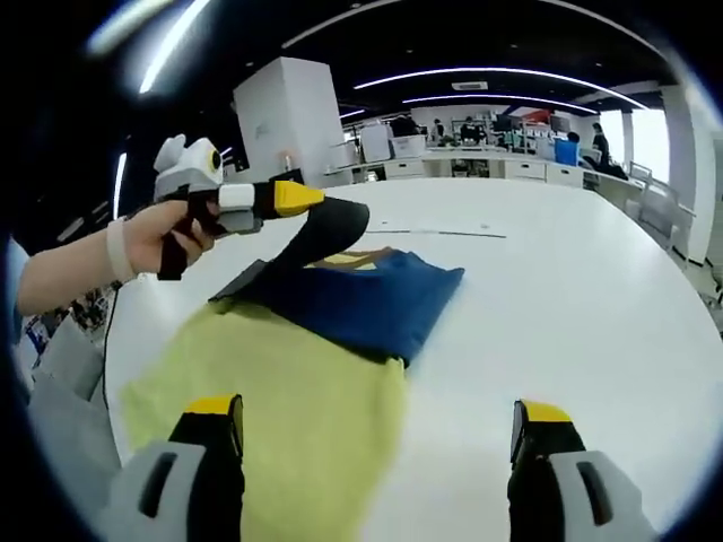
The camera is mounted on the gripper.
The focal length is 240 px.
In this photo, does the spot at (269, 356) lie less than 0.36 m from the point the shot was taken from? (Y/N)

Y

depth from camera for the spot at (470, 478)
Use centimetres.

Roughly 9.9 cm from the viewpoint.

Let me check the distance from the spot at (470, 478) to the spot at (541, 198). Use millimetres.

It comes to 694 mm.

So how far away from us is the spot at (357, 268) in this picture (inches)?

It's roughly 13.0 in from the lens.

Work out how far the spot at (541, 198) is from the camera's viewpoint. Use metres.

Approximately 0.516 m.

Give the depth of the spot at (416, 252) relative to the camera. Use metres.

The camera is 0.348 m from the spot at (416, 252).

